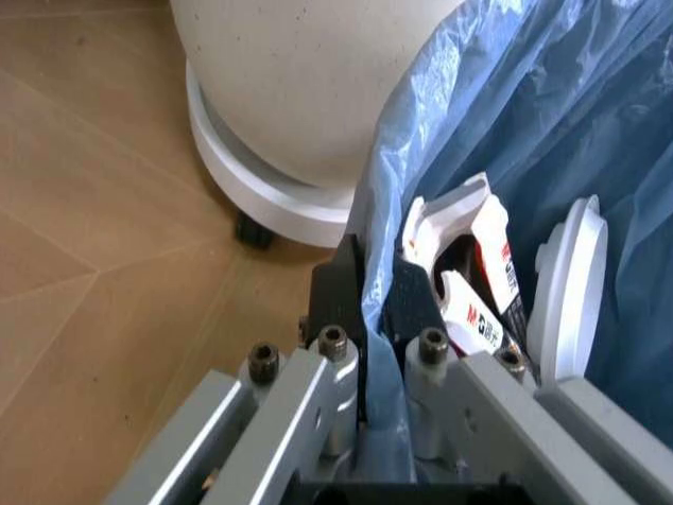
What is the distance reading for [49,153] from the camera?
480 millimetres

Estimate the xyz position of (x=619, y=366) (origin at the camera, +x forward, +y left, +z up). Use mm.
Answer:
(209, -173, -52)

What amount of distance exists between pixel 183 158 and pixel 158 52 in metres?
0.186

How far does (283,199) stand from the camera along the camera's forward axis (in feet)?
1.342

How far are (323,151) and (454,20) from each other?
0.714 feet

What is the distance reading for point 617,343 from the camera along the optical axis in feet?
0.690

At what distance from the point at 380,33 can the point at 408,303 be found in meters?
0.191

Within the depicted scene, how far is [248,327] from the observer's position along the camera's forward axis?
448mm

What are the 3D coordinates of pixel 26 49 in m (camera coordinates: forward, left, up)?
(0.538, 0.491, 0.241)

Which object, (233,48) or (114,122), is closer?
(233,48)

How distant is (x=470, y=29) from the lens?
12.9 cm

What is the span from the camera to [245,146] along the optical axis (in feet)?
1.388

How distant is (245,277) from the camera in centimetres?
47.3

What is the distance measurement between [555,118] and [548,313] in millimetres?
76

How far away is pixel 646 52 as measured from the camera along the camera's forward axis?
0.534 feet

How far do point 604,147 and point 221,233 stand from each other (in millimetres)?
435

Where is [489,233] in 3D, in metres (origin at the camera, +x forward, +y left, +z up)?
(0.151, -0.067, 0.006)

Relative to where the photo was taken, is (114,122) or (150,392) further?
(114,122)

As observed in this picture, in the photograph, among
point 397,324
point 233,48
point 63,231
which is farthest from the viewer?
point 63,231

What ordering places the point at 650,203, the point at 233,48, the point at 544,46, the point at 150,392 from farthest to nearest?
the point at 150,392 → the point at 233,48 → the point at 650,203 → the point at 544,46

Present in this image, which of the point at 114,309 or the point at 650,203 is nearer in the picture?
the point at 650,203

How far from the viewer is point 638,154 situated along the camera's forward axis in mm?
181

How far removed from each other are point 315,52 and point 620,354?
10.05 inches
